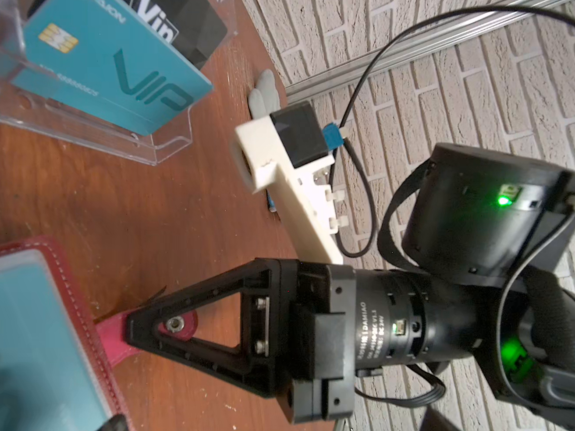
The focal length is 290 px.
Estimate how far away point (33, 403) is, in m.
0.101
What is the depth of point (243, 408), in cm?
25.6
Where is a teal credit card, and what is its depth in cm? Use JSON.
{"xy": [127, 79], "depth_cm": 14.3}
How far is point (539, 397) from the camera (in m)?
0.155
